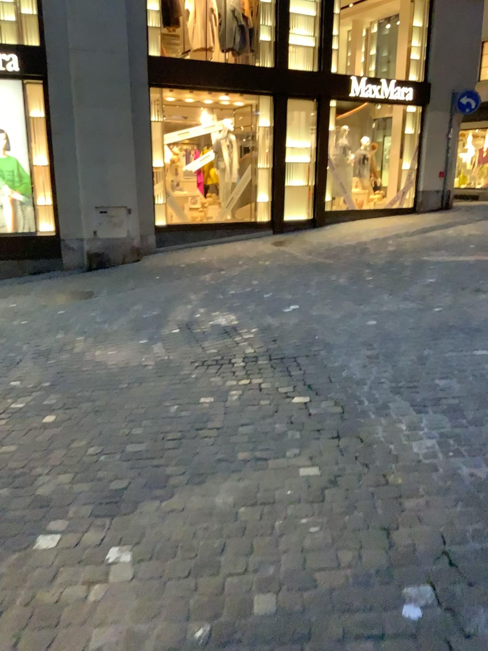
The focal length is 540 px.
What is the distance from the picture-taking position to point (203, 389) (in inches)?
148

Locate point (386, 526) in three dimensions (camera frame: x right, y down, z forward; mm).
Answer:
(551, 799, 2082)

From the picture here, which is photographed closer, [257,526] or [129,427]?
[257,526]

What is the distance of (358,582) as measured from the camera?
1.79 meters

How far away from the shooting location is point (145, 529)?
85.4 inches

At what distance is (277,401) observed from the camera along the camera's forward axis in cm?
341

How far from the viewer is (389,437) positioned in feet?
9.20

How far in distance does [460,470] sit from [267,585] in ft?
3.68

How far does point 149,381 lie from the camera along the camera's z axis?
13.1ft

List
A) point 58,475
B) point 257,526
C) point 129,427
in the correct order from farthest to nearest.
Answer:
1. point 129,427
2. point 58,475
3. point 257,526

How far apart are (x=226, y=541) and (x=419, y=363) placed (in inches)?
90.6

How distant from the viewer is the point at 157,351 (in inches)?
188

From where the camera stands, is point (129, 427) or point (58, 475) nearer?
point (58, 475)

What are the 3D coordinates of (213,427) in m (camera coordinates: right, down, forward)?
(-0.17, 0.62, 3.10)

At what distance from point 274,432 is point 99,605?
140 centimetres

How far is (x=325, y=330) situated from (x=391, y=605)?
334cm

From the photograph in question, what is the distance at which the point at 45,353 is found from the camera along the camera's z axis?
16.3 feet

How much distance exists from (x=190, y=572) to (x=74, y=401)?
2.07m

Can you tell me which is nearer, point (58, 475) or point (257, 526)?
point (257, 526)

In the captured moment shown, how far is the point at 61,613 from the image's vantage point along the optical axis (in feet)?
5.75

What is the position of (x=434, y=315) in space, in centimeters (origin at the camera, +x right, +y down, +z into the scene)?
(177, -3, 499)

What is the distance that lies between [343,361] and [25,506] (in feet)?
8.04

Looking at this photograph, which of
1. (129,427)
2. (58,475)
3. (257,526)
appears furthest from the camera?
(129,427)
